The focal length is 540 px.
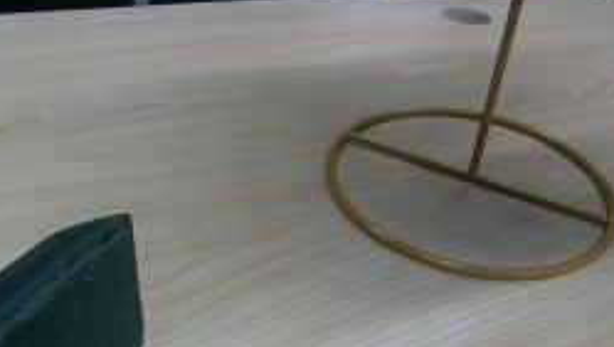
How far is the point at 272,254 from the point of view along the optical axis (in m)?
0.24

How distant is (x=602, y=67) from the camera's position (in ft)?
1.48

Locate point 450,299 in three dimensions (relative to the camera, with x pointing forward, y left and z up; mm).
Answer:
(221, -61, -54)

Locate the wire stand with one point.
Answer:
[474, 190]

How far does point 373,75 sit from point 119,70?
18.5cm

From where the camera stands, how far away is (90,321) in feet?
0.25

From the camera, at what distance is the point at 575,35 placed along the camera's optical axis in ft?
1.71

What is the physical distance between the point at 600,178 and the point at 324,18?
30.3cm

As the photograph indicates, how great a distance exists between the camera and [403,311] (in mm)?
215

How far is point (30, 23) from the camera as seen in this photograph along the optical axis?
465 mm

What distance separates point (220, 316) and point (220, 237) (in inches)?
1.89

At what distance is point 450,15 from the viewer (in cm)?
54.7

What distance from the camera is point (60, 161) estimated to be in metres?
0.30

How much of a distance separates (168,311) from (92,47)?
11.25 inches

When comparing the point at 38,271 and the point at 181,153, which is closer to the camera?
the point at 38,271

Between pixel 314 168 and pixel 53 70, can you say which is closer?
pixel 314 168

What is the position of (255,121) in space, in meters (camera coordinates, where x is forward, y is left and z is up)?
(0.344, 0.032, 0.032)

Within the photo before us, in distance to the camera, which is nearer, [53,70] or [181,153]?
[181,153]
